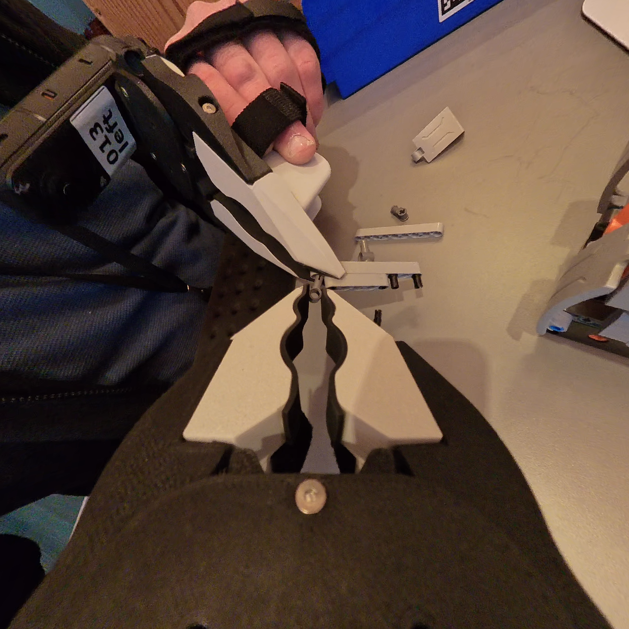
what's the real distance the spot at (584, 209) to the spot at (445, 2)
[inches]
10.6 in.
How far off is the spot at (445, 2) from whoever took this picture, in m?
0.263 m.
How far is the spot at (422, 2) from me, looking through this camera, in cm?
26.0 cm.
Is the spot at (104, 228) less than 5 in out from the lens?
No.
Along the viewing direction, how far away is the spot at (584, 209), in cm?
16.3 cm.
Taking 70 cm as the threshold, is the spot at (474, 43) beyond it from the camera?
No.
